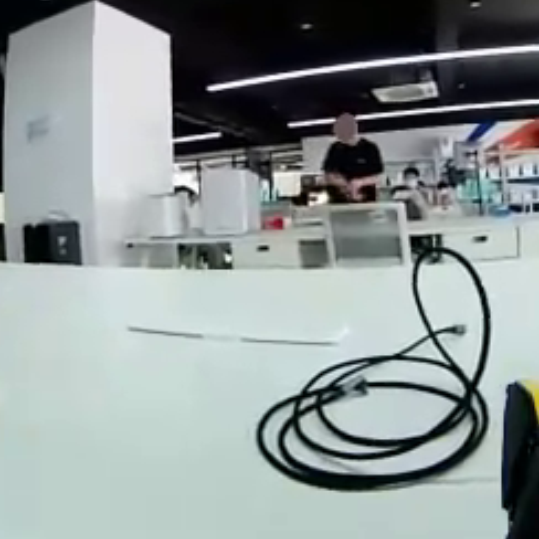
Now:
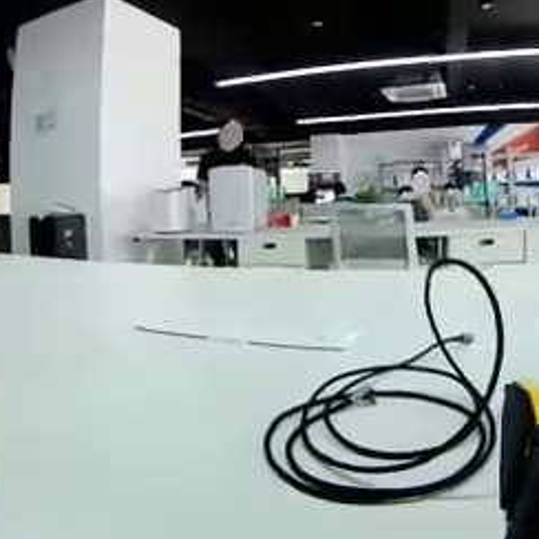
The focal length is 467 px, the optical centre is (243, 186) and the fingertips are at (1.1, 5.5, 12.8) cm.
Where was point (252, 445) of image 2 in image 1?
[245, 436]
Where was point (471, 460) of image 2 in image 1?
[463, 445]
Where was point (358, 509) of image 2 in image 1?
[352, 495]
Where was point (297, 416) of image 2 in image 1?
[289, 407]
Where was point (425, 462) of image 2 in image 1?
[417, 448]
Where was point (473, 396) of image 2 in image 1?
[464, 383]
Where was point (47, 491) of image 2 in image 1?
[44, 487]
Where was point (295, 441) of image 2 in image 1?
[287, 432]
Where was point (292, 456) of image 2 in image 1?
[285, 445]
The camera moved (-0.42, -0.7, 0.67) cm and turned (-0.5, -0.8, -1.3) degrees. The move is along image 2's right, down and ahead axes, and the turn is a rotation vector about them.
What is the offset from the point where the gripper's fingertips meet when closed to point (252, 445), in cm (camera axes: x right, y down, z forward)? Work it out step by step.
Same point in image 1: (245, 436)
Lens distortion: too large to triangulate
Estimated depth ≈ 29.1 cm
Right of the camera ≈ 0.7 cm
Down from the camera ≈ 18.1 cm
Offset = (right, down, depth) - fingertips = (0.7, 18.1, 29.1) - (1.1, 5.5, 12.8) = (-0.4, 12.6, 16.3) cm
Between the fingers? no
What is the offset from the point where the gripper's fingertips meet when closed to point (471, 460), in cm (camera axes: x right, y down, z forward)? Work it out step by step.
Same point in image 1: (463, 445)
Lens distortion: too large to triangulate
Estimated depth ≈ 22.6 cm
Right of the camera ≈ 14.1 cm
Down from the camera ≈ 16.9 cm
Offset = (right, down, depth) - fingertips = (14.1, 16.9, 22.6) - (1.1, 5.5, 12.8) = (13.0, 11.4, 9.8) cm
Between the fingers? no
